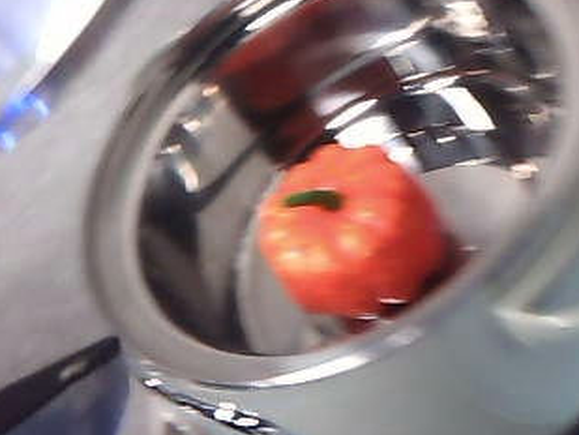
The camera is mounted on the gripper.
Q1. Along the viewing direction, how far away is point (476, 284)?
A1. 0.263 m.

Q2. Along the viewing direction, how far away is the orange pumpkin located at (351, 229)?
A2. 0.350 m.

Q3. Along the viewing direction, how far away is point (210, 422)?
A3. 0.327 m.

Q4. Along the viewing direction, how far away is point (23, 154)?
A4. 0.730 m.

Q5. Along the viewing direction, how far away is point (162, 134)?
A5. 0.407 m.

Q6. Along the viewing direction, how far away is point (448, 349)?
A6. 0.276 m.

